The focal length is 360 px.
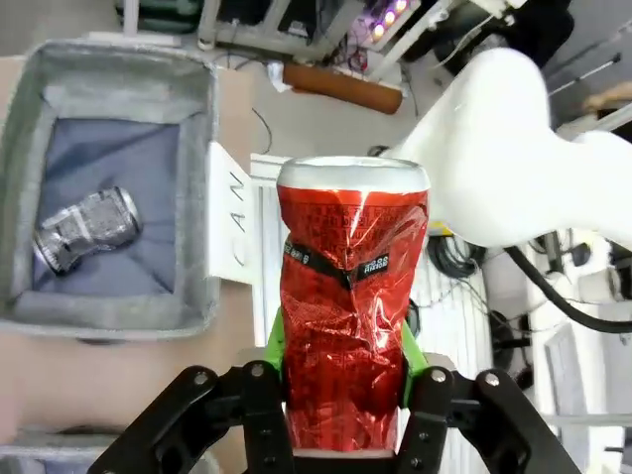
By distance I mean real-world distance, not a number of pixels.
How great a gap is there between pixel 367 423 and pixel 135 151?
15.08 inches

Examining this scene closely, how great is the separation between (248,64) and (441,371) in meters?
1.73

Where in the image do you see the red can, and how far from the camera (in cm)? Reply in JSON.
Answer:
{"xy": [350, 316], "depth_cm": 10.8}

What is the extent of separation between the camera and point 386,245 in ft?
0.35

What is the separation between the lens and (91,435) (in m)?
0.25

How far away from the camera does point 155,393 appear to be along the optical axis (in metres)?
0.32

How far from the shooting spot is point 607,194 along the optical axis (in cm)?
24.5

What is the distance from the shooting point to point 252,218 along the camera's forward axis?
1.267 feet

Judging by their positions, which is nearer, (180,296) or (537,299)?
(180,296)

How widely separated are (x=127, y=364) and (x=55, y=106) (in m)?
0.31

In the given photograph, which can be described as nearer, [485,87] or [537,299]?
[485,87]

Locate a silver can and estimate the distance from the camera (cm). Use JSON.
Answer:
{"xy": [85, 228], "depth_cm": 29.4}

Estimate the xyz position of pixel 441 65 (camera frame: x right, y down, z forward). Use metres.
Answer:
(0.850, -1.168, 2.166)

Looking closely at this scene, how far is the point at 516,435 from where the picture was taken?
0.08 meters

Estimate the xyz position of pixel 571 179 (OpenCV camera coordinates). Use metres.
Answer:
(0.221, -0.050, 0.254)

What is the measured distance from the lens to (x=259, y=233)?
1.850 feet

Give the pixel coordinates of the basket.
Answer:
(199, 177)

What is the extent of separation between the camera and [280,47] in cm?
152.2

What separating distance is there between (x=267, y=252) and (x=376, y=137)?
1346mm

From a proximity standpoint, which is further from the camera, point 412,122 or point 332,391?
point 412,122
